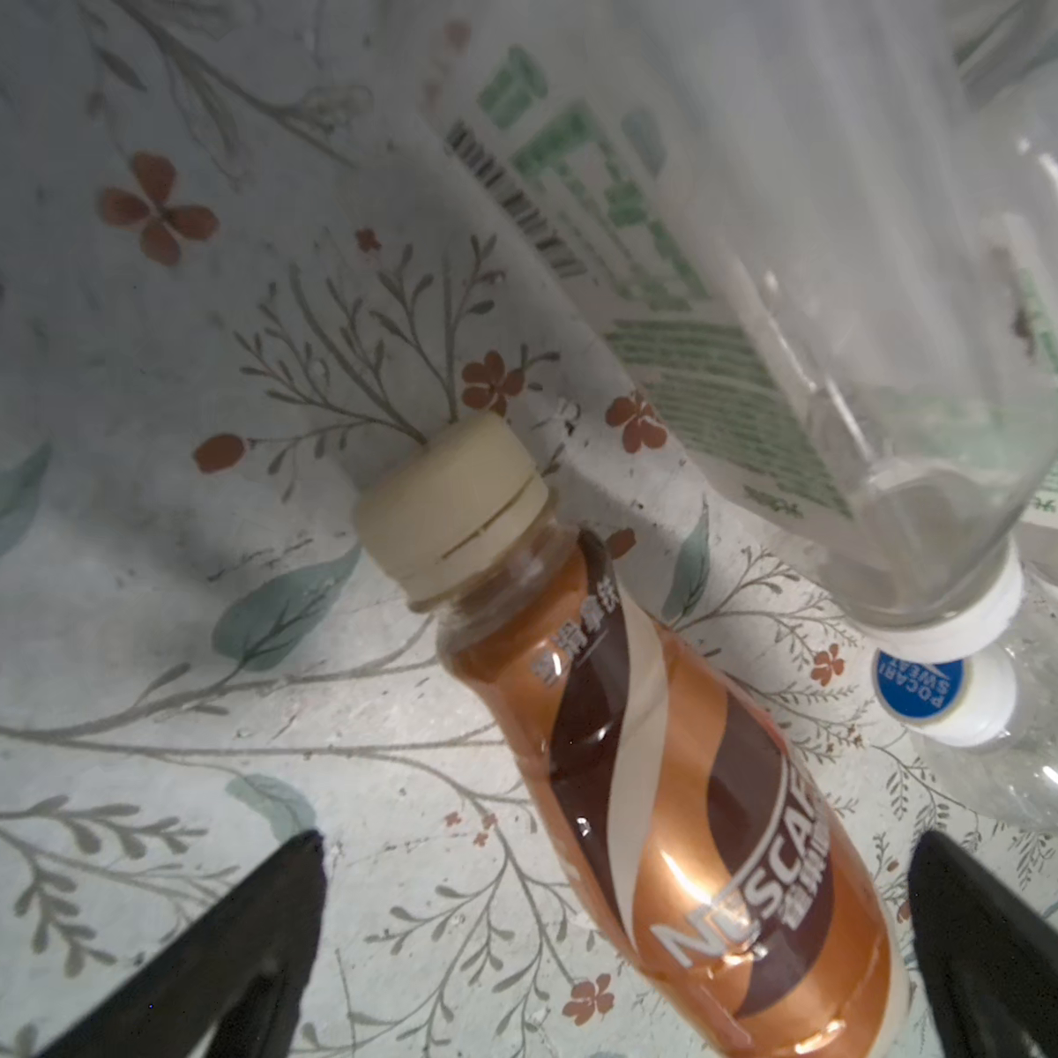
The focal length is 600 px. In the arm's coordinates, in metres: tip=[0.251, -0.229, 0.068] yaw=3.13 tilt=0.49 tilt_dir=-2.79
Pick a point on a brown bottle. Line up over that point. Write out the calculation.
Brown bottle: at (668, 787)
Spot straight below the gripper: (573, 812)
Error right in the image: about 0.016 m
Error up in the image: about 0.003 m
Image right, in the arm's axes = (cos(yaw), sin(yaw)) = (cos(3.13), sin(3.13)) = (-1.000, 0.012)
Image up, in the arm's axes = (-sin(yaw), cos(yaw)) = (-0.012, -1.000)
Move = error right * image right + error up * image up = 0.016 * (-1.000, 0.012) + 0.003 * (-0.012, -1.000) = (-0.016, -0.003) m
Goal = tip + move = (0.251, -0.229) + (-0.016, -0.003) = (0.235, -0.232) m
Length of the move = sqrt((-0.016)^2 + (-0.003)^2) = 0.016 m
Lined up before moving (within 0.02 m)? 0.016 < 0.02, so yes
